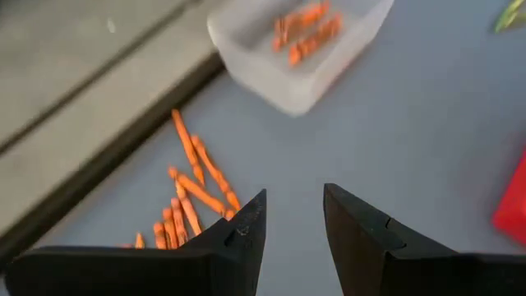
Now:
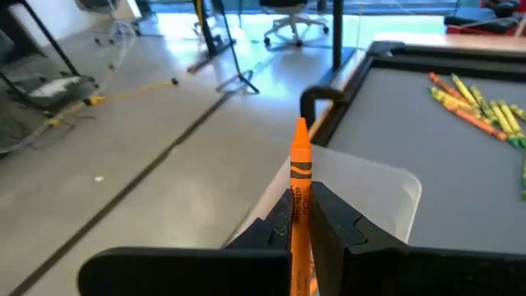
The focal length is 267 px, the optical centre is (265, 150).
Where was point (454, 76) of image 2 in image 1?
out of view
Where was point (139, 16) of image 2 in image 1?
out of view
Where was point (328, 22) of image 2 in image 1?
out of view
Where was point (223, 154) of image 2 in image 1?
hidden
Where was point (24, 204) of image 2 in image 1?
[40, 38]
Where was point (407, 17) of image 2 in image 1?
out of view
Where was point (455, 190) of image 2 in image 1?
[438, 18]
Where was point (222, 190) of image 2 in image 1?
hidden
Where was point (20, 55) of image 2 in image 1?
out of view
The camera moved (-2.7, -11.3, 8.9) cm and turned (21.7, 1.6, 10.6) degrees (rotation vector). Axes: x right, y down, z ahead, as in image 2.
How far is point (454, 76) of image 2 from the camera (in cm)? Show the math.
Same point in image 1: out of view, so can't triangulate
Depth ≈ 43.7 cm
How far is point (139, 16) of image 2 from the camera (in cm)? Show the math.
Same point in image 1: out of view, so can't triangulate
Depth ≈ 383.6 cm
